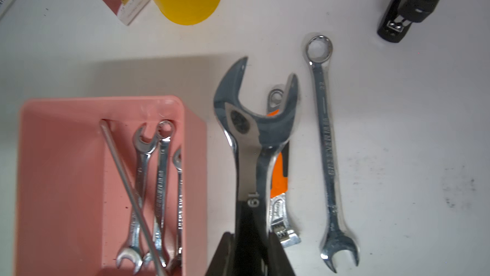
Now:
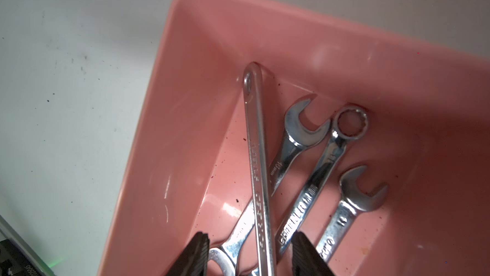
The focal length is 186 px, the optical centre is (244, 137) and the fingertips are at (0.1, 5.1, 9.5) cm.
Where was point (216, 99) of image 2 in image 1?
[83, 149]
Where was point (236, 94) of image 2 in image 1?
[100, 140]
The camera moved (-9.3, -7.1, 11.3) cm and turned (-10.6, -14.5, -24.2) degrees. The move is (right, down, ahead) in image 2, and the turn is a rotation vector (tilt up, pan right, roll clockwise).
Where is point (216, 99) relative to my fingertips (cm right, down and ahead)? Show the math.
In image 1: (83, 149)
Lens distortion: small
With the camera's turn undone = (83, 149) rotated by (10.6, 14.5, 24.2) degrees = (161, 66)
Shift in x = 161 - 216 = -55 px
Pixels from centre = 161 - 244 = -83 px
Depth = (focal length * move right - pixels from centre * move ahead) / shift = (186 * (-9.3) - (-83) * 11.3) / (-55) = (-1729.8 - (-937.9)) / (-55) = -791.9 / (-55) = 14.4 cm
Right of the camera ≈ -2.2 cm
Down from the camera ≈ -2.7 cm
Offset = (right, down, depth) - fingertips = (-2.2, -2.7, 14.4) - (0.1, 5.1, 9.5) = (-2.3, -7.8, 4.9) cm
Is that point where the fingertips would close? no
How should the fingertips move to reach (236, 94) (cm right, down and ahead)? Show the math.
In image 1: (100, 140)
Lens distortion: small
With the camera's turn undone = (100, 140) rotated by (10.6, 14.5, 24.2) degrees = (176, 64)
Shift in x = 176 - 236 = -60 px
Pixels from centre = 176 - 244 = -68 px
Depth = (focal length * move right - pixels from centre * move ahead) / shift = (186 * (-9.3) - (-68) * 11.3) / (-60) = (-1729.8 - (-768.4)) / (-60) = -961.4 / (-60) = 16.0 cm
Right of the camera ≈ -0.7 cm
Down from the camera ≈ -3.4 cm
Offset = (right, down, depth) - fingertips = (-0.7, -3.4, 16.0) - (0.1, 5.1, 9.5) = (-0.8, -8.5, 6.5) cm
Is that point where the fingertips would close? no
